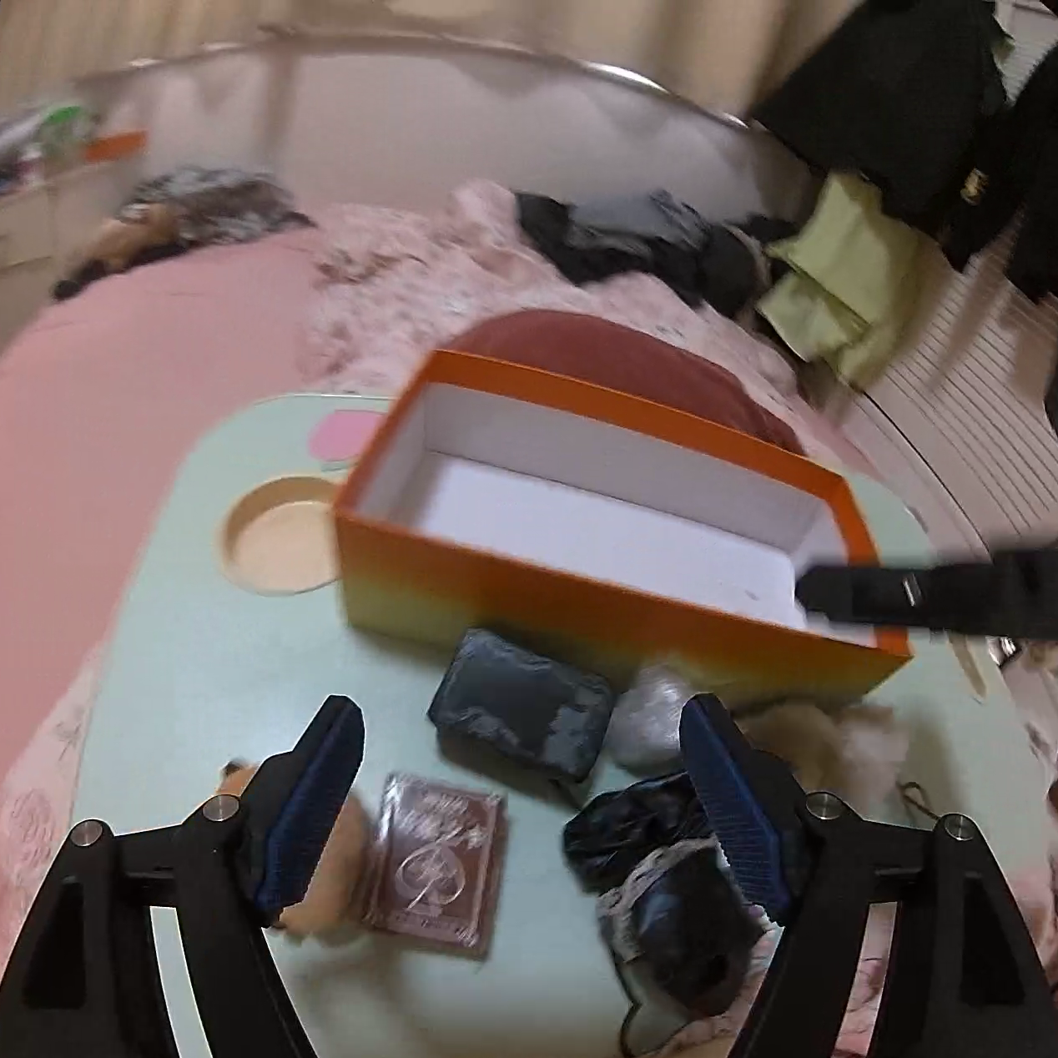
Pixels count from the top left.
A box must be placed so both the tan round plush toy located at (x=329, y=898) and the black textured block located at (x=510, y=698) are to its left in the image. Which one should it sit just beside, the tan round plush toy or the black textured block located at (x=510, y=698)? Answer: the black textured block
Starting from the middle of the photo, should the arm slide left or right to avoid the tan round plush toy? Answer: right
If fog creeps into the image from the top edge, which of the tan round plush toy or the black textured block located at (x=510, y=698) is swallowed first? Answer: the black textured block
